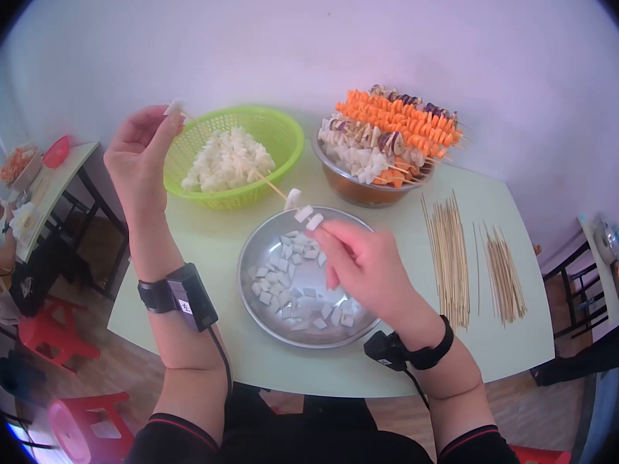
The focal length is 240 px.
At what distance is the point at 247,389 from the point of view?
1.397 feet

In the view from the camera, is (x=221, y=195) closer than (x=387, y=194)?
Yes

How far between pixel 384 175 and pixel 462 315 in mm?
297

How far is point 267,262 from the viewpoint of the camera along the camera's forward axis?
396 millimetres

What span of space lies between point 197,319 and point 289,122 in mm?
449

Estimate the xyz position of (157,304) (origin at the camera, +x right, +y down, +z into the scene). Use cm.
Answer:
(-16.1, 7.7, 20.6)

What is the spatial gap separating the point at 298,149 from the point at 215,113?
9.65 inches

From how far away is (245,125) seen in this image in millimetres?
550

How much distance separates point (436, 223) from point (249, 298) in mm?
417

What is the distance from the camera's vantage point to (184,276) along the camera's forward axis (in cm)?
19.2

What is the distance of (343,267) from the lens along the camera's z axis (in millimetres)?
215

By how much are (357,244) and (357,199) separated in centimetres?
27.3

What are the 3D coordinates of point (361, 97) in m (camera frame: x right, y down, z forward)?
(0.099, -0.257, 0.397)

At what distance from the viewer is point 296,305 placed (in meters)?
0.365

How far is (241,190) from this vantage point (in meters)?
0.386

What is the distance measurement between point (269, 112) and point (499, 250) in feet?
2.154

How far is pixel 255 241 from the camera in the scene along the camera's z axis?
390 millimetres

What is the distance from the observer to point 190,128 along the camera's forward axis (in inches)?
19.25

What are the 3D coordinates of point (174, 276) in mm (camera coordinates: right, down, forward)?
(-125, 41, 193)
